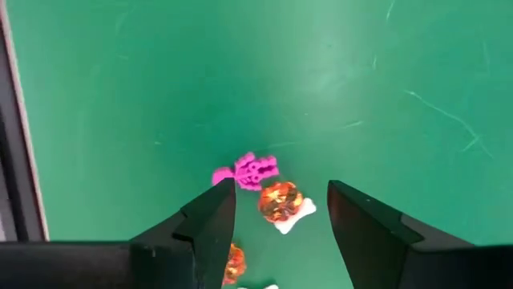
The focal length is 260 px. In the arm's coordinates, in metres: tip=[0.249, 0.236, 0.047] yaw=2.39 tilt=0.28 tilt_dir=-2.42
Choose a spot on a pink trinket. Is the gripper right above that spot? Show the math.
Pink trinket: pixel (249, 170)
Where the gripper would land: (280, 178)
Error right in the image ≈ -0.015 m
Error up in the image ≈ 0.005 m
Image right, in the arm's axes = (cos(yaw), sin(yaw)) = (cos(2.39), sin(2.39)) = (-0.731, 0.683)
Image up, in the arm's axes = (-sin(yaw), cos(yaw)) = (-0.683, -0.731)
Move = error right * image right + error up * image up = -0.015 * (-0.731, 0.683) + 0.005 * (-0.683, -0.731) = (0.008, -0.014) m
Goal = tip + move = (0.249, 0.236) + (0.008, -0.014) = (0.257, 0.222) m
Length of the move = sqrt(0.008^2 + (-0.014)^2) = 0.016 m
Lined up (within 0.02 m)? 0.016 < 0.02, so yes
